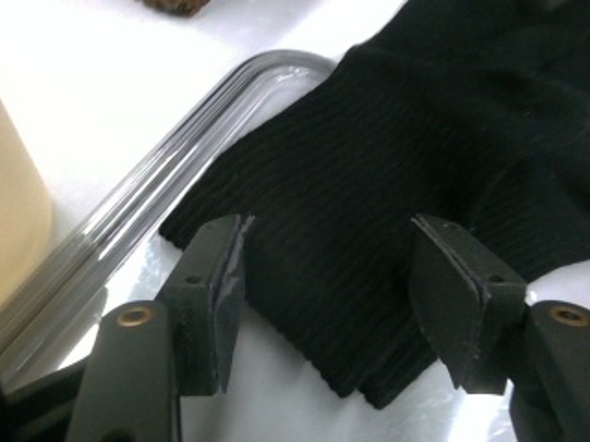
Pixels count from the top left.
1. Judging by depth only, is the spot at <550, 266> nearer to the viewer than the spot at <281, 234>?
no
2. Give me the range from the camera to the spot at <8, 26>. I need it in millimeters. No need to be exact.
137 mm
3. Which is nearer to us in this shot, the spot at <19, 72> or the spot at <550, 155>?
the spot at <19, 72>
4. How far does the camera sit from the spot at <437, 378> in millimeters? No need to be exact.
126 mm
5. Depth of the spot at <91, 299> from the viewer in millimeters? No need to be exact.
111 mm
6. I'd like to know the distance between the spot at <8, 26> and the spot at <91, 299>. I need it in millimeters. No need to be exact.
103 mm
